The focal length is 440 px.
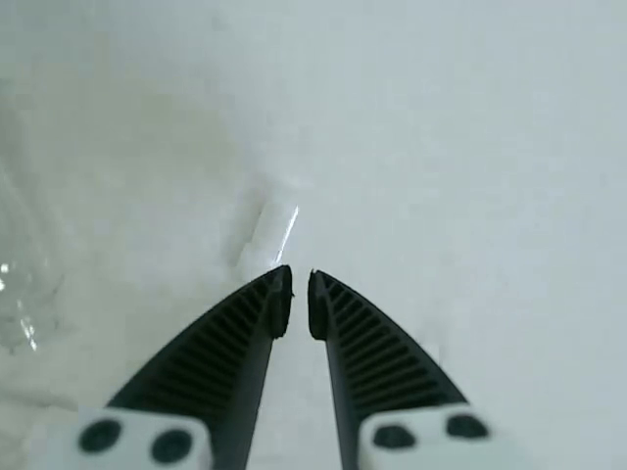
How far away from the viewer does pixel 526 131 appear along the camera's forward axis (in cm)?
16.8

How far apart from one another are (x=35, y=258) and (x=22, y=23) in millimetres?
89

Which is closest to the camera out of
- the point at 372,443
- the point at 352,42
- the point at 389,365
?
the point at 372,443

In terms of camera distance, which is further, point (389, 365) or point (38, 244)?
point (38, 244)

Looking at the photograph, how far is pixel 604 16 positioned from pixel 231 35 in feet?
0.441

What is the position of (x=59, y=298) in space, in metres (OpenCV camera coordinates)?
(-0.111, 0.026, 0.187)

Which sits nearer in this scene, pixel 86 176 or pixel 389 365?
pixel 389 365

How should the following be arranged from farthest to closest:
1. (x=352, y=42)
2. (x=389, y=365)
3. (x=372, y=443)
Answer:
1. (x=352, y=42)
2. (x=389, y=365)
3. (x=372, y=443)

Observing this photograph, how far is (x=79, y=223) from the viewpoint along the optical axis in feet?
0.579

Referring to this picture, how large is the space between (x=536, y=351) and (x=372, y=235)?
0.297 feet

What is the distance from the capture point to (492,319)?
19.0 centimetres

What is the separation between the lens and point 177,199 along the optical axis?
17.4cm

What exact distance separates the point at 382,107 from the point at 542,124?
61mm

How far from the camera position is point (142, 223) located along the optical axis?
177 millimetres

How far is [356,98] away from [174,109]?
6.7cm

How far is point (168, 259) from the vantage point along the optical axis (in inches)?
7.16

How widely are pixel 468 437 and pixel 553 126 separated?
0.135m

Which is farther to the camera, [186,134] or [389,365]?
[186,134]

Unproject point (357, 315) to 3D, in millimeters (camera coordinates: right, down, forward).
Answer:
(9, 21, 114)

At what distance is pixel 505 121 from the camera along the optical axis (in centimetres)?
16.7

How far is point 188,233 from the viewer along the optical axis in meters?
0.178

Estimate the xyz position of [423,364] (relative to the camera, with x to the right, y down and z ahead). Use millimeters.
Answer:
(22, 28, 96)

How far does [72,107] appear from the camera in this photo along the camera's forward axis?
163 mm
